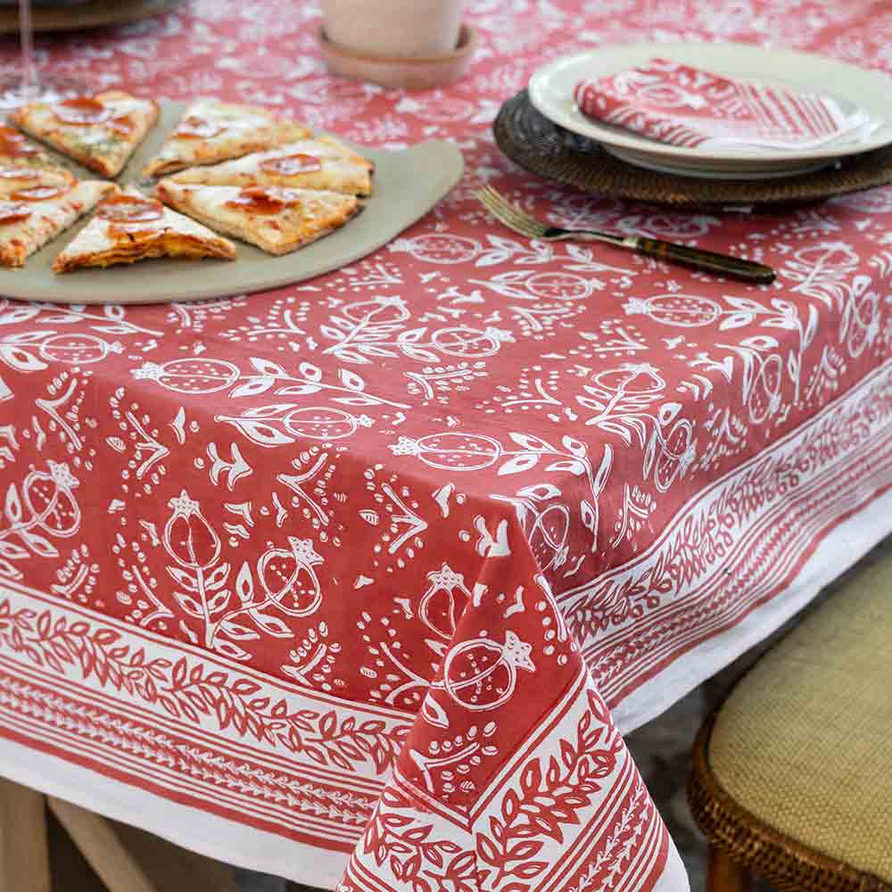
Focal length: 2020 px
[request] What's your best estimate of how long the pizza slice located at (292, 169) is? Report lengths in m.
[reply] 0.136 meters, roughly.
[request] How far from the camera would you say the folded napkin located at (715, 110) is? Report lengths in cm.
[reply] Its depth is about 140.5 centimeters.
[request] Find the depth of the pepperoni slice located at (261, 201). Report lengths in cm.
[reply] Roughly 128.7 centimeters from the viewpoint.
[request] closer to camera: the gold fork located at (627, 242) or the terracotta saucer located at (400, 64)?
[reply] The closer one is the gold fork.
